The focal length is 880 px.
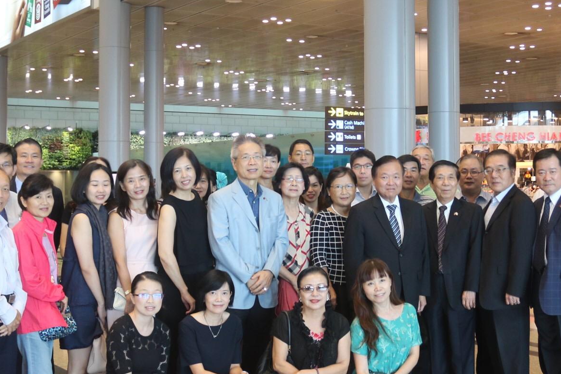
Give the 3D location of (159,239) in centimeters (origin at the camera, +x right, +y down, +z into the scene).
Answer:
(-63, 27, 472)

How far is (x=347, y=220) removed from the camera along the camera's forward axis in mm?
4859

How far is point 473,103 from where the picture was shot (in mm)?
33380

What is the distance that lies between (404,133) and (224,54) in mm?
16091

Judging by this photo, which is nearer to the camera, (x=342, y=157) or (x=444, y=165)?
(x=444, y=165)

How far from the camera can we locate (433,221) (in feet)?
16.9

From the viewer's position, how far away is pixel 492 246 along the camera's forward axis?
487cm

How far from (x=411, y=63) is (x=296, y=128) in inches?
1479

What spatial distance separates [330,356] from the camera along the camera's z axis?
14.2 feet

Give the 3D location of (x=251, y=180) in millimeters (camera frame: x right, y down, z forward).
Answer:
(-153, -37, 4826)

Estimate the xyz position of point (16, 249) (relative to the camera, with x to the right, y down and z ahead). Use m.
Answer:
(-1.23, 0.29, 4.32)

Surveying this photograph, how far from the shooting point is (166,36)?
21.3 m

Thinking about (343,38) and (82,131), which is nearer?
(343,38)

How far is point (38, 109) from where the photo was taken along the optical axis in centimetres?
3950

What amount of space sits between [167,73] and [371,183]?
78.2 ft

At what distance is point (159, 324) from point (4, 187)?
3.18 ft

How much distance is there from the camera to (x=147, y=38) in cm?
1727

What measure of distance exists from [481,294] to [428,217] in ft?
1.84

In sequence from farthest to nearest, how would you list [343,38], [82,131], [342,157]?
1. [82,131]
2. [343,38]
3. [342,157]

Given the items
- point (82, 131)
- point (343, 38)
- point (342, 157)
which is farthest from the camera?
point (82, 131)

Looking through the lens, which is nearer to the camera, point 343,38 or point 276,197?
point 276,197

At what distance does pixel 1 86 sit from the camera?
24490 mm

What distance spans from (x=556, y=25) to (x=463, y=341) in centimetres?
1598
